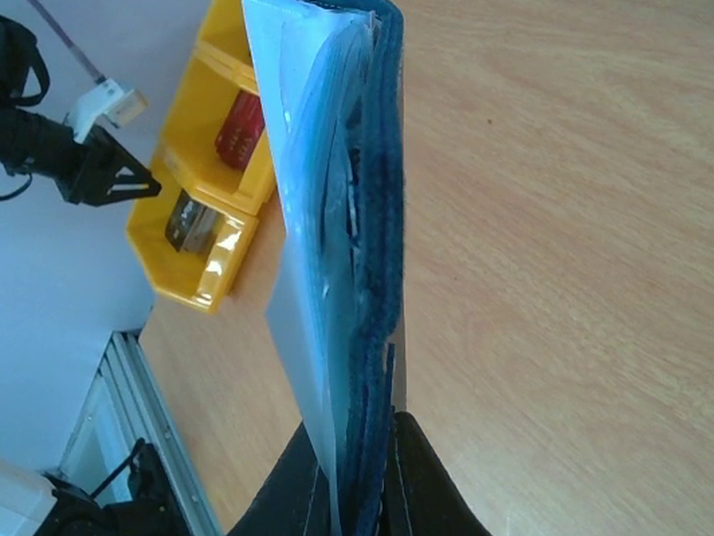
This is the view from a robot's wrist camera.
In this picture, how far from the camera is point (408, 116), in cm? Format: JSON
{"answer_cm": 44.3}
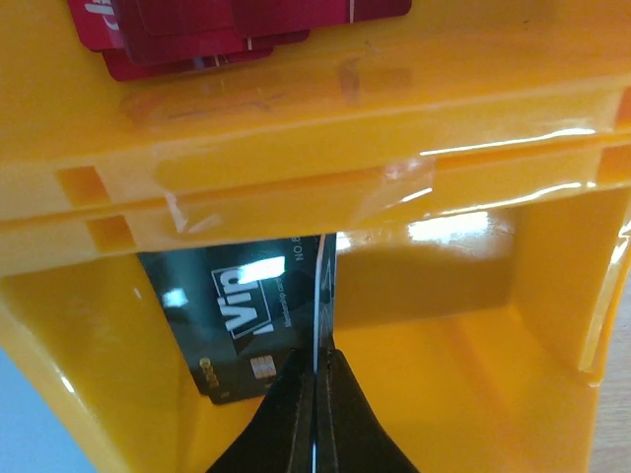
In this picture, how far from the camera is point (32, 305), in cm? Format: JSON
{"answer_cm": 8.1}
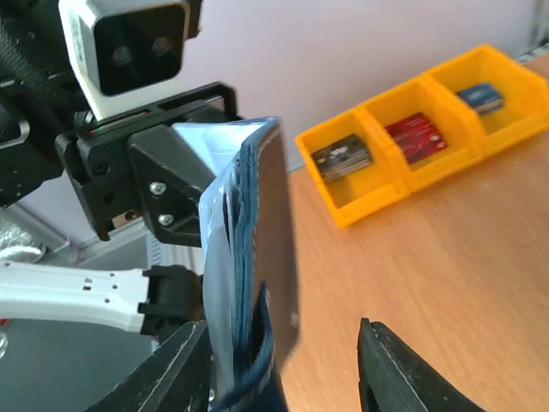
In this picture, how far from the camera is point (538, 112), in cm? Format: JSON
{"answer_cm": 56.5}
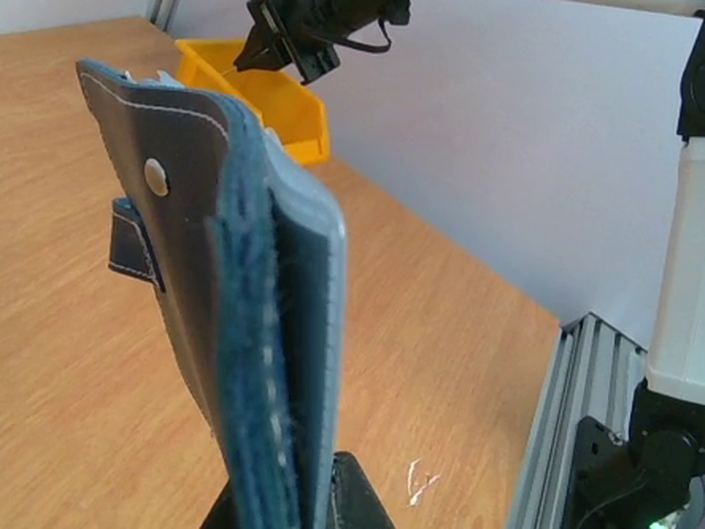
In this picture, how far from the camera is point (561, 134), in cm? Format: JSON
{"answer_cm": 75.3}
